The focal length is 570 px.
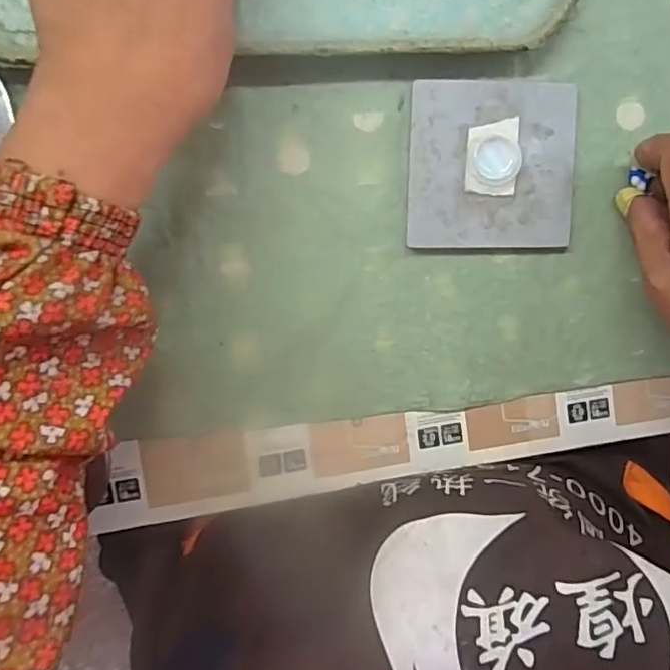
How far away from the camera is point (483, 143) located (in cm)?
31.2

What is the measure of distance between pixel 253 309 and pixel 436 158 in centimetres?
14.0

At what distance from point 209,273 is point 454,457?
18.5cm

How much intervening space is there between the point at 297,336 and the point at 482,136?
16.0 cm

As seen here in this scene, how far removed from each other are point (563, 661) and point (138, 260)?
28.6cm

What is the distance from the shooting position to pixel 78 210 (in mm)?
235

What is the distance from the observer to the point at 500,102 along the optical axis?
312mm

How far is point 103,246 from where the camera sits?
0.808 ft

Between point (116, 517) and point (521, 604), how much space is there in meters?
0.228

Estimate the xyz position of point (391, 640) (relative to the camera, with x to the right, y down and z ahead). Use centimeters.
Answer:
(2.5, 12.0, 24.6)

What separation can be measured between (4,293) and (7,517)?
84mm

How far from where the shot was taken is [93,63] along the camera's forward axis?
0.234 m

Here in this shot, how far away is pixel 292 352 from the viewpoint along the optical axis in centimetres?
35.3

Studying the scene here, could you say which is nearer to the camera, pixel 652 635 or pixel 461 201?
pixel 652 635

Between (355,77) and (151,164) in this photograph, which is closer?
(151,164)

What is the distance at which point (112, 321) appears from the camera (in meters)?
0.244

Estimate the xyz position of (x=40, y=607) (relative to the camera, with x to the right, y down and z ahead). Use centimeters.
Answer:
(-10.4, 9.6, 24.5)

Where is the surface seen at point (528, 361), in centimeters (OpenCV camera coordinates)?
(12.2, 1.5, 34.9)

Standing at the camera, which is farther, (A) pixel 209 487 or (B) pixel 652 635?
(A) pixel 209 487

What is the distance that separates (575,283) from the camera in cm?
34.0

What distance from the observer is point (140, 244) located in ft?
1.118
